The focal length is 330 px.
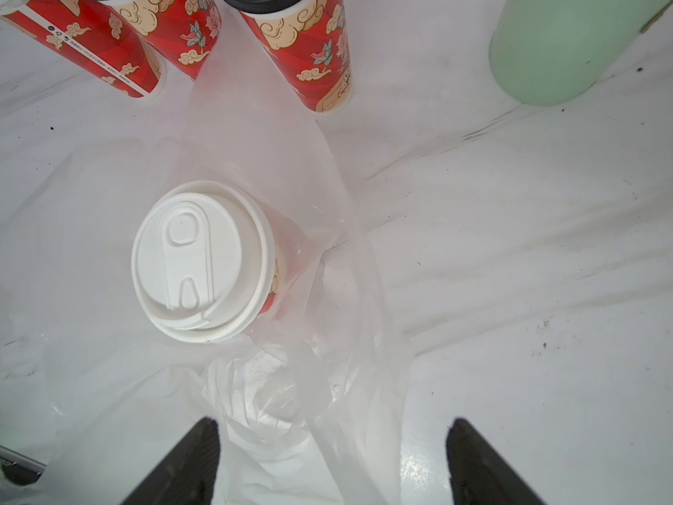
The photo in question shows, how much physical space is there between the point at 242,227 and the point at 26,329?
43.7 centimetres

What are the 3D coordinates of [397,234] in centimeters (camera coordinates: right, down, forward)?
(6.1, -1.8, 33.6)

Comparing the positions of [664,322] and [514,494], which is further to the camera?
[664,322]

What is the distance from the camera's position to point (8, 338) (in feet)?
1.38

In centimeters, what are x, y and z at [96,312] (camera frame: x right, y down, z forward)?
(-29.8, 6.9, 39.8)

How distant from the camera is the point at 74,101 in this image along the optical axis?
0.43 meters

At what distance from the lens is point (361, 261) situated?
13.42 inches

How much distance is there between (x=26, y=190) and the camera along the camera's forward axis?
1.431 ft

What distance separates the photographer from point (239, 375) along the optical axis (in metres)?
0.35

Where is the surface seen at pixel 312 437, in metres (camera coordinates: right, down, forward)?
(-0.025, 0.177, 0.334)

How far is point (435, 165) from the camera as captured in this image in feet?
1.10

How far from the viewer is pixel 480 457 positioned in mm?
77

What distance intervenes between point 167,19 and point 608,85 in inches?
15.61

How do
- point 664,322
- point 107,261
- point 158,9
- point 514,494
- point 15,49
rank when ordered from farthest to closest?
1. point 15,49
2. point 107,261
3. point 664,322
4. point 158,9
5. point 514,494

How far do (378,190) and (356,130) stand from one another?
0.07 m

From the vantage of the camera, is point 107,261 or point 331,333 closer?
point 331,333

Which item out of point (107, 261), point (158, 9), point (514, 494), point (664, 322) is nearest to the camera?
point (514, 494)

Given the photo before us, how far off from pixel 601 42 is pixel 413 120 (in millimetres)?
153

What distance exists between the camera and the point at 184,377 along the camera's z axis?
0.37 m

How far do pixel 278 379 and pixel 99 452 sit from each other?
0.24 meters

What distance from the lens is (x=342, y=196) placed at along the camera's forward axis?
351 millimetres

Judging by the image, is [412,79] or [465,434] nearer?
[465,434]

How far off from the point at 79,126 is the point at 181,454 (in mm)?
506
